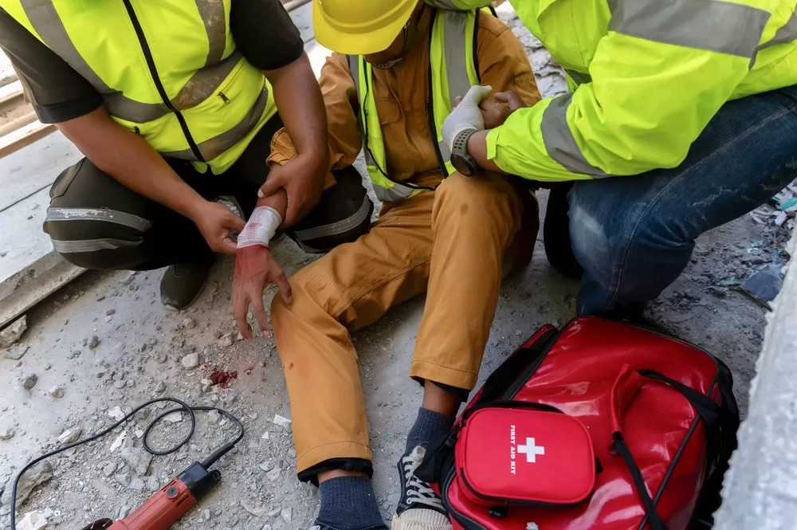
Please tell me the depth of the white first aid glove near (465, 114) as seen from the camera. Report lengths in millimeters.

About 1493 millimeters from the camera.

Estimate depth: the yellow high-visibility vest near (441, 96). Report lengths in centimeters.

I'd say 165 centimeters.

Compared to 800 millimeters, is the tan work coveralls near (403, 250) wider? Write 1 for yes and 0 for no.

0

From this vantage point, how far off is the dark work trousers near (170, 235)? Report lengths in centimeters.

Estimated at 182 centimeters.

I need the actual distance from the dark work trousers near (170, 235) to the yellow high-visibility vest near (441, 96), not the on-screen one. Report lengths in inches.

29 inches

